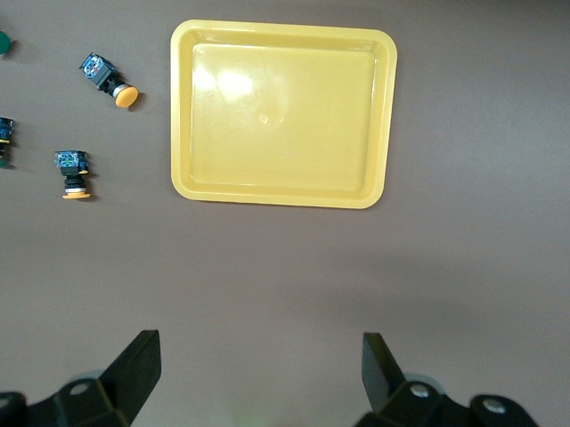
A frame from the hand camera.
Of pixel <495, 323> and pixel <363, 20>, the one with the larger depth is pixel <495, 323>.
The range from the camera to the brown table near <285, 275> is 0.596 metres.
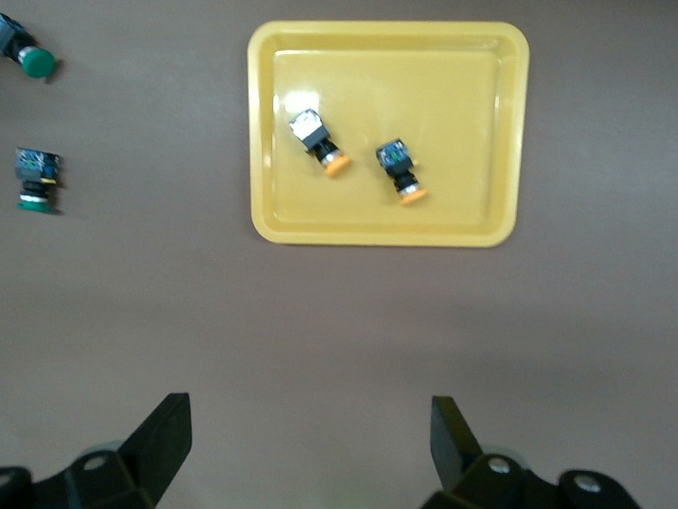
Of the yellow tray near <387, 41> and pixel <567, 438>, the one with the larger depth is pixel <567, 438>.
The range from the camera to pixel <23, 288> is 0.575 metres.
